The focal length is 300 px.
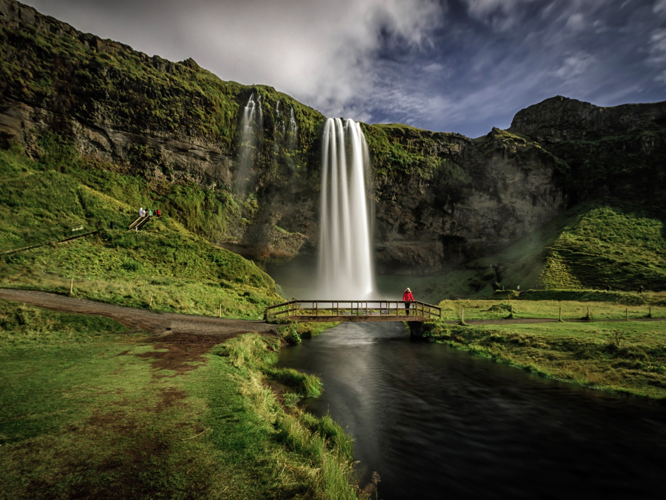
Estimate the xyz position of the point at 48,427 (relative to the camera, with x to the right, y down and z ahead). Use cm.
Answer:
(-553, 344, 533)

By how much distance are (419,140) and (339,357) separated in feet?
178

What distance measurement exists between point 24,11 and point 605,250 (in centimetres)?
8612

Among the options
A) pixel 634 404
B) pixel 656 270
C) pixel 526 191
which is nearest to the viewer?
pixel 634 404

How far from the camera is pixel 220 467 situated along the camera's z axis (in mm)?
4909

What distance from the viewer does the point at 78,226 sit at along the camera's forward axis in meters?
27.6

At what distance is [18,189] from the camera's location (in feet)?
87.8

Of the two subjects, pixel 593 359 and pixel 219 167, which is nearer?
pixel 593 359

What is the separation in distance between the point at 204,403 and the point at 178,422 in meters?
1.20

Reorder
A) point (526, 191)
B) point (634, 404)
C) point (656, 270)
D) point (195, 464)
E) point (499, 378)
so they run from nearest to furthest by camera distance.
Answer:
point (195, 464)
point (634, 404)
point (499, 378)
point (656, 270)
point (526, 191)

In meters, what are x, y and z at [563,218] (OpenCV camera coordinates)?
(44.09, -6.13, 61.29)

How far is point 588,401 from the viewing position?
12.9 m

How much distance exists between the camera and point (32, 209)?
26127mm

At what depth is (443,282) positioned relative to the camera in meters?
60.2

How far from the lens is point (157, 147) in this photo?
3948cm

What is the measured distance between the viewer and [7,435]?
483 centimetres

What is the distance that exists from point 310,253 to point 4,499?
4897cm

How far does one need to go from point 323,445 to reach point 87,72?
50507mm

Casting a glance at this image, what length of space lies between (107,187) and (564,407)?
45.5 m

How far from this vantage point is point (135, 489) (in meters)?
4.01

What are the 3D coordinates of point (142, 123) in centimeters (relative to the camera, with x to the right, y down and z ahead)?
(-2604, -1715, 3836)

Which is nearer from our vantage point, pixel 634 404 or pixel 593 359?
pixel 634 404

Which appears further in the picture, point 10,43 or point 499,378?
point 10,43
